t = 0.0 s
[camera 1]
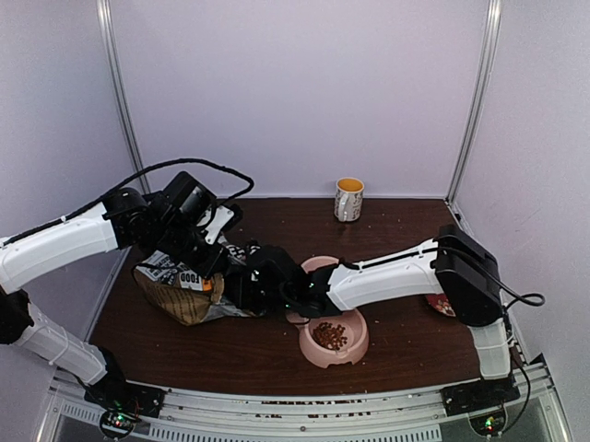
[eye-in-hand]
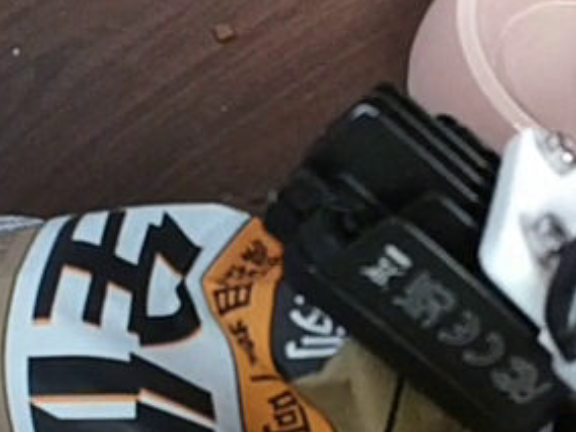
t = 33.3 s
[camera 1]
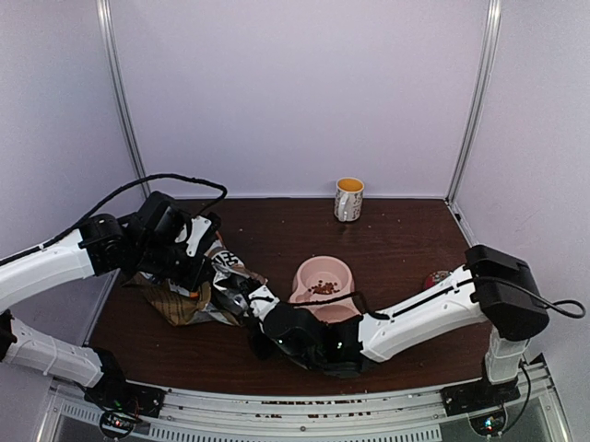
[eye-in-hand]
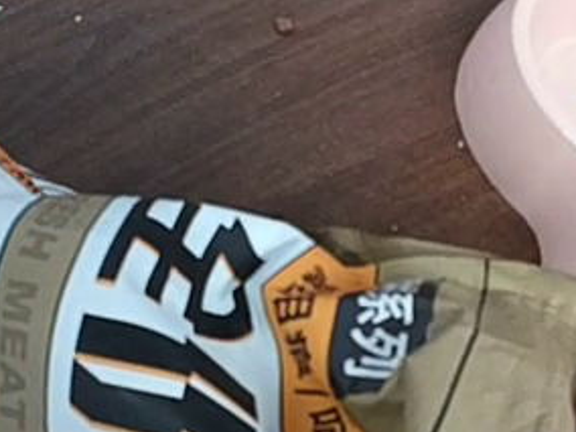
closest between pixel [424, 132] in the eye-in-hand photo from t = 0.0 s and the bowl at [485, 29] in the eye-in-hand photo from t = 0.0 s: pixel [424, 132] in the eye-in-hand photo from t = 0.0 s
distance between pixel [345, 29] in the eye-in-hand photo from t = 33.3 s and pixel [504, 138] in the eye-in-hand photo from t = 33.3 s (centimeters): 10
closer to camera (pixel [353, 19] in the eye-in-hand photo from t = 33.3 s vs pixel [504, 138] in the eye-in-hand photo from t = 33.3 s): pixel [504, 138] in the eye-in-hand photo from t = 33.3 s
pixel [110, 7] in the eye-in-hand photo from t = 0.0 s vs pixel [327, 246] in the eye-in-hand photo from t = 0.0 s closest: pixel [327, 246] in the eye-in-hand photo from t = 0.0 s
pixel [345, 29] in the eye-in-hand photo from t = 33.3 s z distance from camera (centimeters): 35
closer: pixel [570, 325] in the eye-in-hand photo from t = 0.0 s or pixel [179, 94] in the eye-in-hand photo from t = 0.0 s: pixel [570, 325] in the eye-in-hand photo from t = 0.0 s
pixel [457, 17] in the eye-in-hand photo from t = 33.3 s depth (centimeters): 35
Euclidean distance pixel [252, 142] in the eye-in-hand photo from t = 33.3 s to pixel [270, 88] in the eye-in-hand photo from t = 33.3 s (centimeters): 3
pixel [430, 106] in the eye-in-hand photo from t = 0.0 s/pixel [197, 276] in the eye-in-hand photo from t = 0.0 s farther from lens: pixel [430, 106] in the eye-in-hand photo from t = 0.0 s
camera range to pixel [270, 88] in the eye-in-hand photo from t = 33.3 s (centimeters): 33
